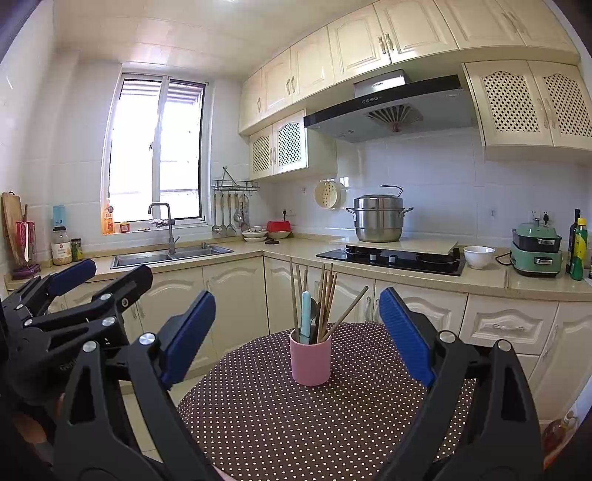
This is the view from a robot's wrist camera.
depth from camera for the spot at pixel (311, 85)
(1) 1.2 m
(2) 2.4 m
(3) 9.2 m
(4) 4.7 m
Answer:
(1)
Which of these is closer to the viewer: the spot at pixel (471, 156) or the spot at pixel (123, 214)?
(1) the spot at pixel (471, 156)
(2) the spot at pixel (123, 214)
Answer:
(1)
Say how far the spot at pixel (256, 102) is from the spot at pixel (471, 156).
(1) 0.8 m
(2) 1.6 m
(3) 1.1 m
Answer:
(2)
how far away is the spot at pixel (272, 253) from the spot at pixel (311, 85)
(1) 1.1 m
(2) 1.9 m
Answer:
(1)
Which one is less deep in the scene, the spot at pixel (256, 102) or the spot at pixel (133, 196)?
(1) the spot at pixel (133, 196)
(2) the spot at pixel (256, 102)
Answer:
(1)
Tell me the distance from the viewpoint to the spot at pixel (272, 253).
(1) 0.7 m
(2) 1.4 m
(3) 0.3 m
Answer:
(2)
What's the z-distance of the spot at pixel (215, 76) from the camera?
(1) 1.7 m
(2) 0.7 m
(3) 1.1 m
Answer:
(1)
What's the straight distance from the spot at pixel (123, 214) over to the spot at pixel (215, 76)?
(1) 1.5 m
(2) 1.0 m
Answer:
(1)
